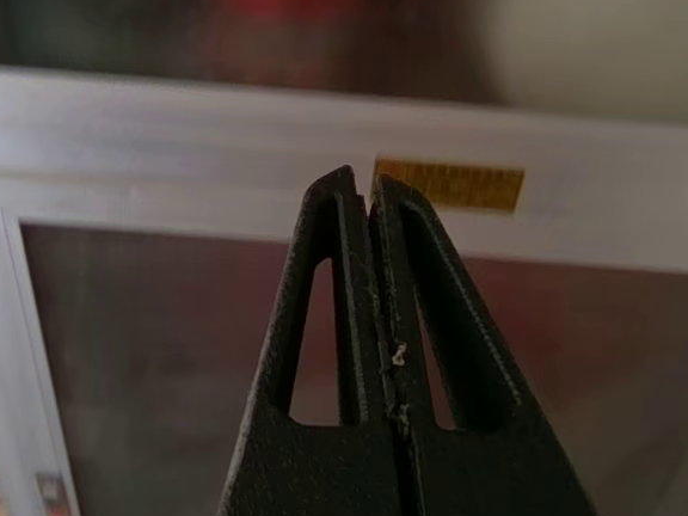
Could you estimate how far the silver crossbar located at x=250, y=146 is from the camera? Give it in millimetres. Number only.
465

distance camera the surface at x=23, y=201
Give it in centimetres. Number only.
49

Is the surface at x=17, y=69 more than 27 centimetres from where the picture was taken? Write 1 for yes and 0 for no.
1

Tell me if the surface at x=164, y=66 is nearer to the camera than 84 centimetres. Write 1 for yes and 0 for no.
1

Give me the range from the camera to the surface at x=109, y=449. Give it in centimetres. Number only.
66

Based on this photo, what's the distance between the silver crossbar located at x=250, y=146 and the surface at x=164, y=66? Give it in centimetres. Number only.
7

